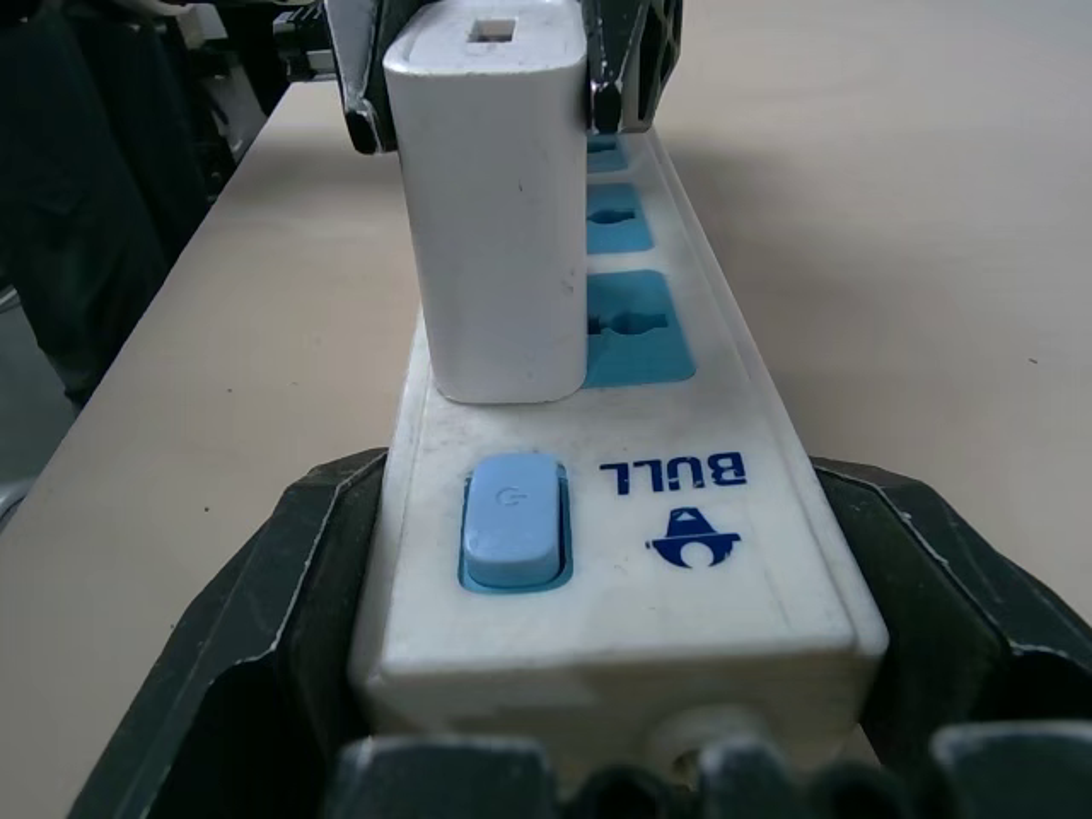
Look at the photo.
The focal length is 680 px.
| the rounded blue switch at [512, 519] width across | 0.4 inches |
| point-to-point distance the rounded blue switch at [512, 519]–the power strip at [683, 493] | 0.8 inches |
